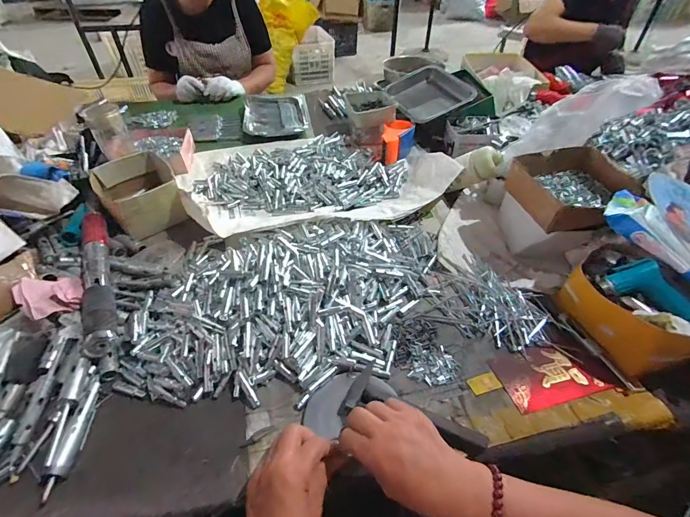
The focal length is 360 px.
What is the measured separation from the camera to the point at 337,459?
0.407m

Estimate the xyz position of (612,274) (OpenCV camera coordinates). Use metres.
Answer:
(0.412, 0.025, 0.555)

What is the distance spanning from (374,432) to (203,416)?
24.0 cm

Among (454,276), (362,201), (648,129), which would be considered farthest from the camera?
(648,129)

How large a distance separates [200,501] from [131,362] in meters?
0.222

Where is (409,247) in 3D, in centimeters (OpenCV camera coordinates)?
(12.7, -2.2, 70.5)

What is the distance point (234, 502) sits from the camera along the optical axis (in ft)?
1.321

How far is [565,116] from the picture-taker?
67.3cm

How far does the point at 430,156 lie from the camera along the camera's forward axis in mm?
850

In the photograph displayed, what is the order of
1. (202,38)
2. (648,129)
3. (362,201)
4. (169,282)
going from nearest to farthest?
(169,282), (362,201), (648,129), (202,38)

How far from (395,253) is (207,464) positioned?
447mm

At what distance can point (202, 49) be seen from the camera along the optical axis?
133.3cm

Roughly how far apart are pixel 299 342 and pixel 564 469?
690 millimetres

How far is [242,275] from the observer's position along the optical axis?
0.545m

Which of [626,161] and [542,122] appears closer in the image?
[542,122]

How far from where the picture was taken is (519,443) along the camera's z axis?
1.462 feet

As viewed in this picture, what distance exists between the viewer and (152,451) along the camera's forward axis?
441mm

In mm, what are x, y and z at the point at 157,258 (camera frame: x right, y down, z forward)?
(-345, 1, 661)

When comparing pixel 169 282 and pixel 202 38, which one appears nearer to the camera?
pixel 169 282

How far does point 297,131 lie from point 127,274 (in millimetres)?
632

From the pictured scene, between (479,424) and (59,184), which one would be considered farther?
(59,184)

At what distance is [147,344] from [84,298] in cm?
12.5

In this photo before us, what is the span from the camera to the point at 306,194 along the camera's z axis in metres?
0.813
